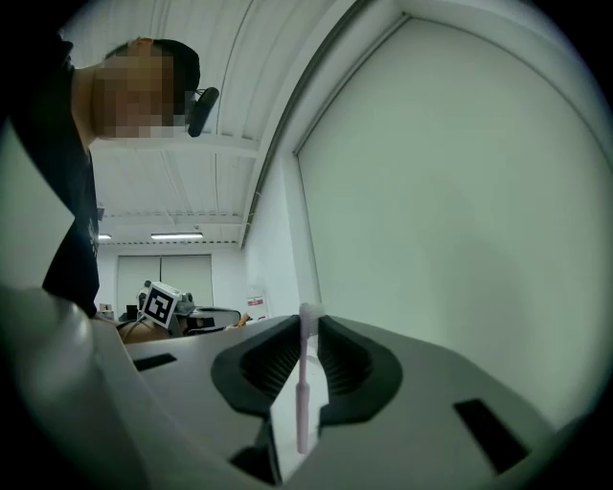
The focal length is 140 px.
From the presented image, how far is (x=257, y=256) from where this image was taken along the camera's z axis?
7.827 ft

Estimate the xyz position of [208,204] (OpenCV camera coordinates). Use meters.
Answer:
(-1.899, -0.772, 2.392)

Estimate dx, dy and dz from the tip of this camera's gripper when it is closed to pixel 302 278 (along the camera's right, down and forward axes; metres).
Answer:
(-0.034, 0.195, 0.918)

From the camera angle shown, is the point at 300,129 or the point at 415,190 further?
the point at 300,129

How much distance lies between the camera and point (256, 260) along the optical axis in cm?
249.1

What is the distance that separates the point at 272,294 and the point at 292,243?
838 millimetres

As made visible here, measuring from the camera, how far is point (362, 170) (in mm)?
687

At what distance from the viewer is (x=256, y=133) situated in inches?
53.59

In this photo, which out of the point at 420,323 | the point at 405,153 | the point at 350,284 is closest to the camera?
the point at 420,323

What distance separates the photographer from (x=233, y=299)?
13.161 ft

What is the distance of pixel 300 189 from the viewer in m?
1.26

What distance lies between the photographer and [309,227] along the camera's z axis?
116.6cm

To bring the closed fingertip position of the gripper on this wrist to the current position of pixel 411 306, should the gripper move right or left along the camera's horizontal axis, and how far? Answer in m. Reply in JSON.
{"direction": "right", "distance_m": 0.410}

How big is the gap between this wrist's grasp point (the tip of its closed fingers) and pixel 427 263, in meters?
0.54

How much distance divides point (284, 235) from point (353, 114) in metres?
1.01

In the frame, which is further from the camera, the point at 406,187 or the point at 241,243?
the point at 241,243

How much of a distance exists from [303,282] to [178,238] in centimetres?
459.1

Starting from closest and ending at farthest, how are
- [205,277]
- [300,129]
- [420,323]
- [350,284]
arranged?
[420,323], [350,284], [300,129], [205,277]

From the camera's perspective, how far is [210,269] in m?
4.12

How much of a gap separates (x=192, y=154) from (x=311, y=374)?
245.5 cm

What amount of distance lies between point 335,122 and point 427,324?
1.28m

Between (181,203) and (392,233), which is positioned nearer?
(392,233)

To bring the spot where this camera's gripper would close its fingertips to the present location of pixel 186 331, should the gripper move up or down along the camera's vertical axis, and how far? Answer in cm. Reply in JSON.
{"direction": "down", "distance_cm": 12.6}

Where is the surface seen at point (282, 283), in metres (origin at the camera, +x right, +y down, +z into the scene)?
(-0.235, 0.357, 1.282)

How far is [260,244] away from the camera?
215.7cm

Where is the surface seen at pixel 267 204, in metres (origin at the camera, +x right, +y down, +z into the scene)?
(-0.495, -0.498, 1.710)

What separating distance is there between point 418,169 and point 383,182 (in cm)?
16.4
